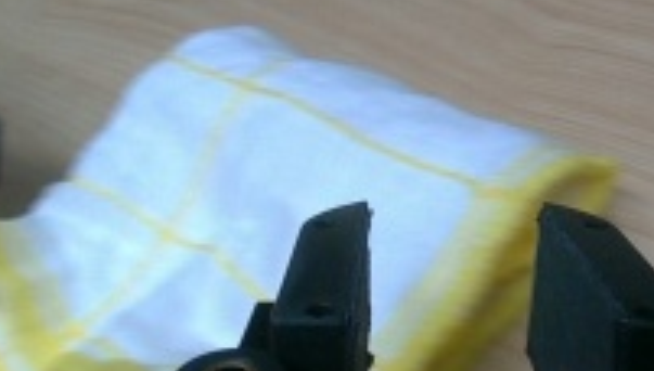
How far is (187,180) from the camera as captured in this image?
0.630ft

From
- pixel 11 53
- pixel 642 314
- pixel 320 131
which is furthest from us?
pixel 11 53

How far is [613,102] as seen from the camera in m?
0.209

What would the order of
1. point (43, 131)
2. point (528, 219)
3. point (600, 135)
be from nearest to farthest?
1. point (528, 219)
2. point (600, 135)
3. point (43, 131)

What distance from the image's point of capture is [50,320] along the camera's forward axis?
17.5 cm

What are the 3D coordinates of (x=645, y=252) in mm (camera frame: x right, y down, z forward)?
(79, 16, 169)

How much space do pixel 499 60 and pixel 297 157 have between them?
0.097m

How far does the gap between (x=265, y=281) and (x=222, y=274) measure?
0.013m

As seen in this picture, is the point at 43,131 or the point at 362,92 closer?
the point at 362,92

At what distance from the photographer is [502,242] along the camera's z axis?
14.7cm

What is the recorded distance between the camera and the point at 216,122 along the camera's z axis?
0.196 metres

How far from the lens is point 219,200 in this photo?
18.3cm

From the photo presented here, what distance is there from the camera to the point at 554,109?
0.704ft

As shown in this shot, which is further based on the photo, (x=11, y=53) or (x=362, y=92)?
(x=11, y=53)

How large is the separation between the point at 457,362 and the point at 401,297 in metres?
0.022

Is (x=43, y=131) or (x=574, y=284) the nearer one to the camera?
(x=574, y=284)

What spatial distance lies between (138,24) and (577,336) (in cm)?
29.0

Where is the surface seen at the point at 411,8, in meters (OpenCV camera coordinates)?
(0.033, -0.069, 0.279)

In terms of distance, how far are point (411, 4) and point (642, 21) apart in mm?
88

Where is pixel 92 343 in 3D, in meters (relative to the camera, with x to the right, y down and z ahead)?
(-0.053, 0.037, 0.165)

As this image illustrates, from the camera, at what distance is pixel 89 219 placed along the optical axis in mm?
197

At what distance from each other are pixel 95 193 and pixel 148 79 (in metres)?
0.038

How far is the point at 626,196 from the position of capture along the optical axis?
0.599 ft
